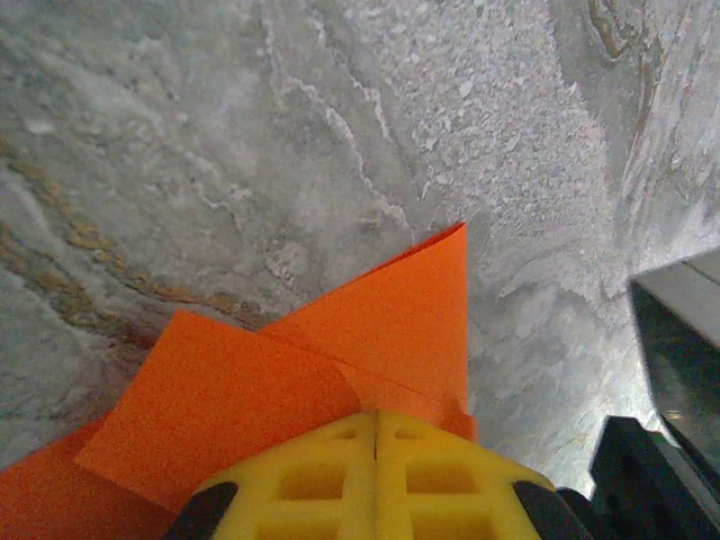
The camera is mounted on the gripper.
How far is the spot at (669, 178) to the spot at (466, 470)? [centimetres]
Approximately 19.6 centimetres.
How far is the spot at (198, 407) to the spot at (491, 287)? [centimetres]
Approximately 7.7 centimetres.
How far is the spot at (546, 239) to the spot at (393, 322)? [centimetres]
Approximately 6.5 centimetres.
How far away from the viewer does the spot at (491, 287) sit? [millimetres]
Approximately 113 millimetres.
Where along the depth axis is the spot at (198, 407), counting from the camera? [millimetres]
Approximately 63 millimetres.
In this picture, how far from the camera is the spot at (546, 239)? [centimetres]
Approximately 12.8 centimetres.
